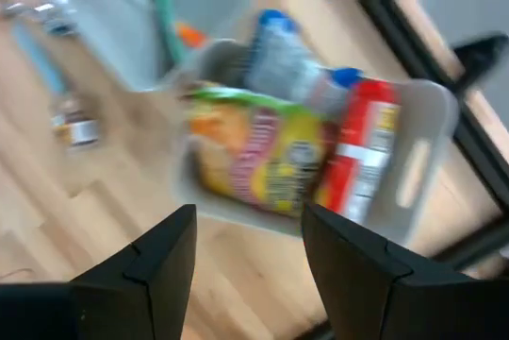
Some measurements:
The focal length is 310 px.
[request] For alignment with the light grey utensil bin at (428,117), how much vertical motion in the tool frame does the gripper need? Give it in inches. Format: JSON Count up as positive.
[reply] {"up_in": 0.4}
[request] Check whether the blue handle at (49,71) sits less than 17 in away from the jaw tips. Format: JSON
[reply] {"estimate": true}
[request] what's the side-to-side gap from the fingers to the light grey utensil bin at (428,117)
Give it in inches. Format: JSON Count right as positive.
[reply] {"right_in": 5.7}
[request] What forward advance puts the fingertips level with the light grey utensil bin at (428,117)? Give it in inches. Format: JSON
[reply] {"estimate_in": 5.4}
